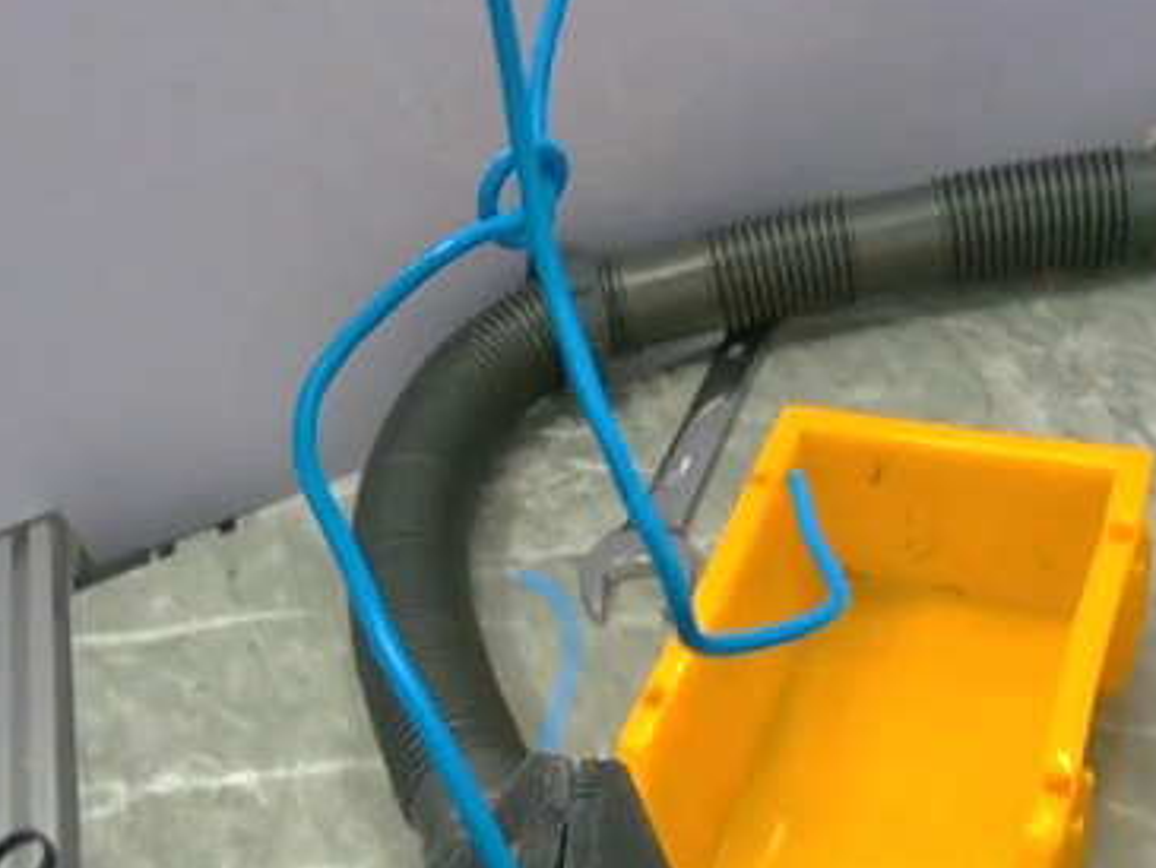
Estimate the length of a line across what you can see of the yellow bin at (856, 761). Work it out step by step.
True size ≈ 12.0 cm
Edges: (662, 652), (1083, 753)
Size in pixels = sqrt((1083 - 662)^2 + (753 - 652)^2) = 433 px
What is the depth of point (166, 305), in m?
0.577
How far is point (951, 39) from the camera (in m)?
0.599
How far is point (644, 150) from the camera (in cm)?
59.1
